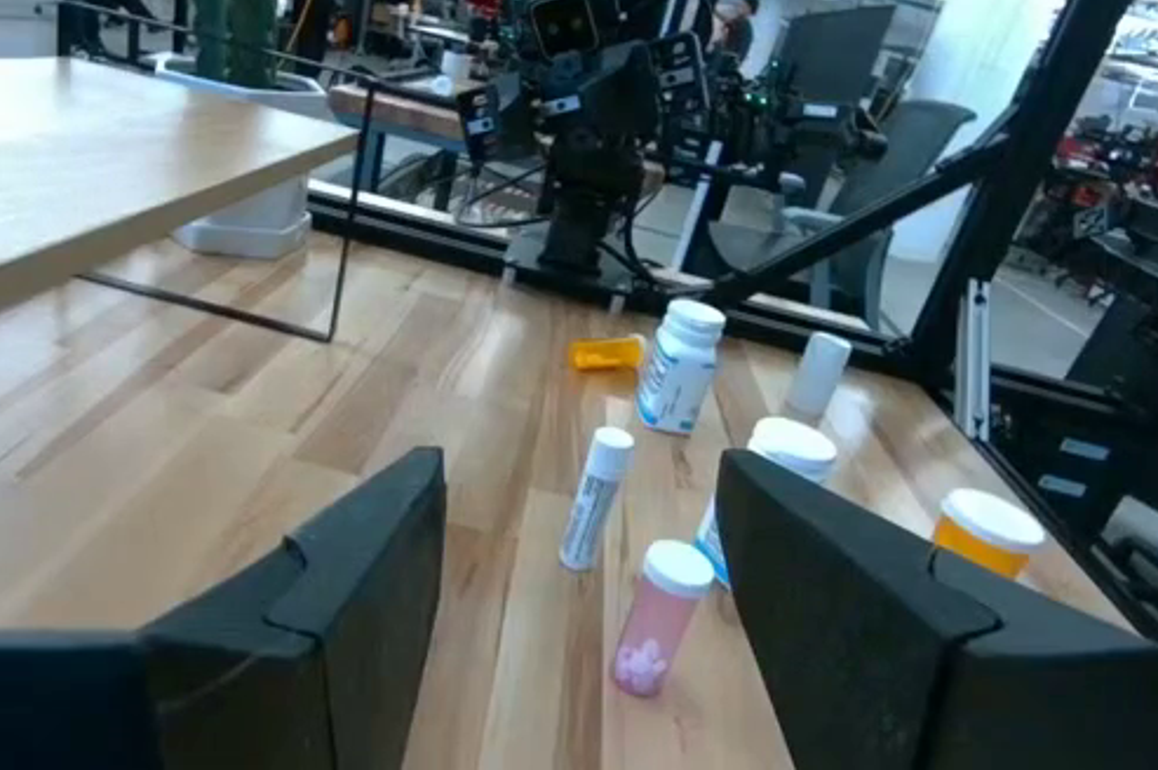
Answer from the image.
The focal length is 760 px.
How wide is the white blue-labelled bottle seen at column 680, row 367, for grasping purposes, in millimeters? Close to 43 mm.
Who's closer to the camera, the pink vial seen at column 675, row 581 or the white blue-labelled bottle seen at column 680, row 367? It's the pink vial.
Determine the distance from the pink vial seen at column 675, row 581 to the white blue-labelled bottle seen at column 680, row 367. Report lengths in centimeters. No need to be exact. About 24 cm.
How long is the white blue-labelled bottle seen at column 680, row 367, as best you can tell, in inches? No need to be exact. About 4 in.
